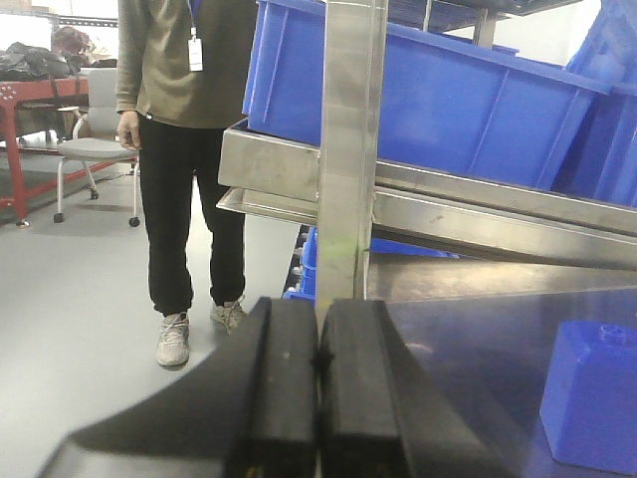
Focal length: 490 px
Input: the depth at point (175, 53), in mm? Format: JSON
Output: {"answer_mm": 1256}
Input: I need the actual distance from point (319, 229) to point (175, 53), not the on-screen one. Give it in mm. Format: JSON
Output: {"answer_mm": 871}
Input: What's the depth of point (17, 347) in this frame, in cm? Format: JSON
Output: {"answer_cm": 158}
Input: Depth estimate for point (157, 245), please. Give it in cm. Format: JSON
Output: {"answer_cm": 149}
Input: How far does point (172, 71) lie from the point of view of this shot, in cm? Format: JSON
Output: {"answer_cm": 127}
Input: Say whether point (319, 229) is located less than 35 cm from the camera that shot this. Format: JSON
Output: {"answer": false}
